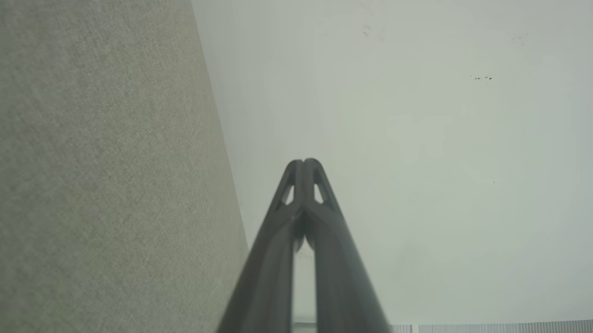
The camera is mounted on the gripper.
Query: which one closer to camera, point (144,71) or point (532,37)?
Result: Point (144,71)
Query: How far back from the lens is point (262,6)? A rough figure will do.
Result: 48 centimeters
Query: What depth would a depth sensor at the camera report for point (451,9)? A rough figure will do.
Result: 46 centimeters
